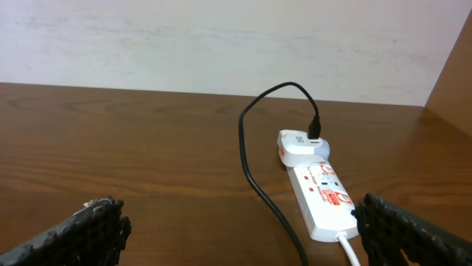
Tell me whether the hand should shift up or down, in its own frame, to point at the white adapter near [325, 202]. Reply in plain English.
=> For pointing at the white adapter near [325, 202], the required vertical shift in the gripper frame is down.
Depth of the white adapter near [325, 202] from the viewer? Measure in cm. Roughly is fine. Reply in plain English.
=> The distance from the camera to the white adapter near [325, 202] is 29 cm.
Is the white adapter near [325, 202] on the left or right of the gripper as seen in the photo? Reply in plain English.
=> Relative to the gripper, the white adapter near [325, 202] is on the right.
